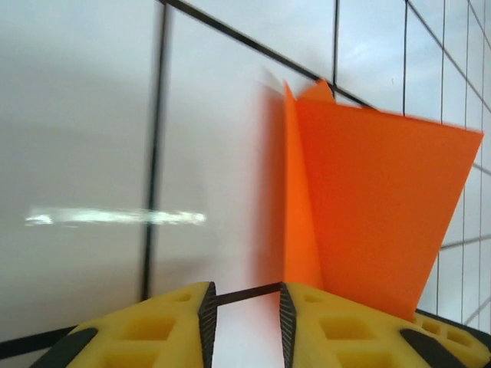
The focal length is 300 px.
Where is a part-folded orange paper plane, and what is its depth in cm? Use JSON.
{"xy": [376, 178], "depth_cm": 12.6}
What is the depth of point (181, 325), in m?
0.066
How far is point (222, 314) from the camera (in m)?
0.112
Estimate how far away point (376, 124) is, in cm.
12.1
